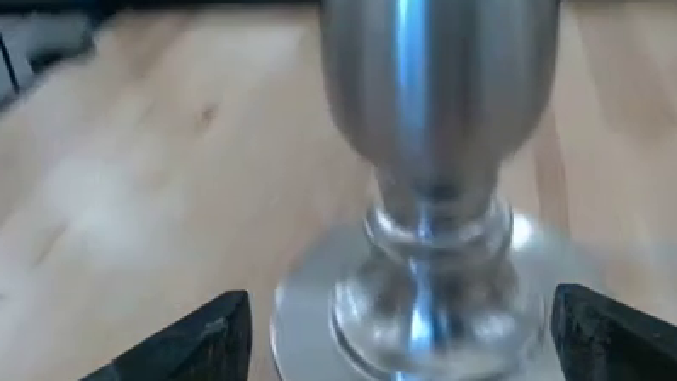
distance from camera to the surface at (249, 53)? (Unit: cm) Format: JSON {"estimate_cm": 47.3}
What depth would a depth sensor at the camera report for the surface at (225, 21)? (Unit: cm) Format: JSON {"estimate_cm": 53.4}
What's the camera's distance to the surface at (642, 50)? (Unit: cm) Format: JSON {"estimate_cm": 39.9}
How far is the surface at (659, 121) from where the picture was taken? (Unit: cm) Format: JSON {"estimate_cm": 33.0}
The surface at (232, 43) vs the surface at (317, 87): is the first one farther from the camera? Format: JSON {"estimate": true}
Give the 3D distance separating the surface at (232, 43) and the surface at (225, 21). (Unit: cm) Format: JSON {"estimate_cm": 5.3}
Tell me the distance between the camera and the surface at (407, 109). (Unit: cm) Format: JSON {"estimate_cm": 12.7}
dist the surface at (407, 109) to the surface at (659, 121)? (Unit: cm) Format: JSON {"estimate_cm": 27.1}
